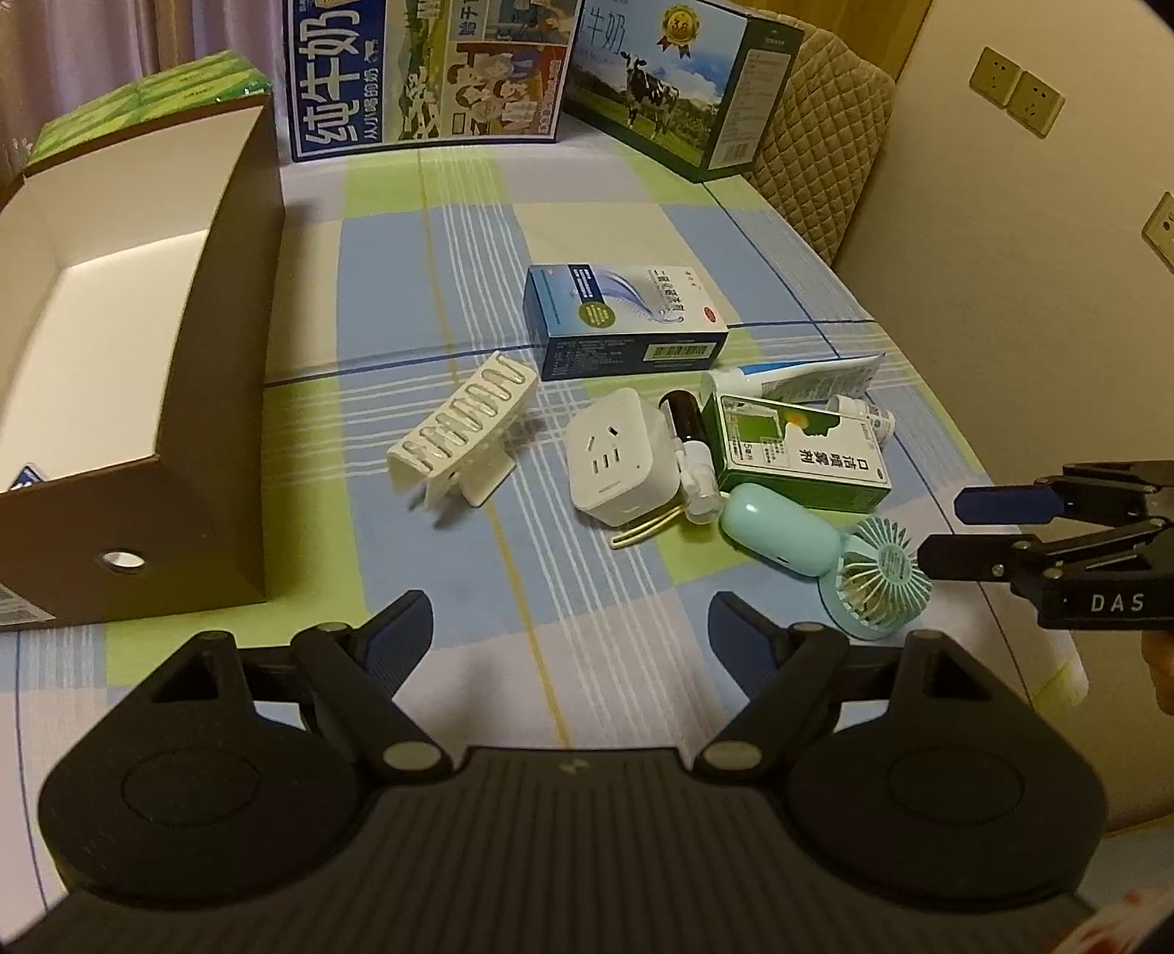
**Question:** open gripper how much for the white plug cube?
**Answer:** 5.4 centimeters

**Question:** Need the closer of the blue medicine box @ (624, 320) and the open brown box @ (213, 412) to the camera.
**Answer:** The open brown box

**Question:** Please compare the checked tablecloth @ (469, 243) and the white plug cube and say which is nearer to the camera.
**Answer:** The white plug cube

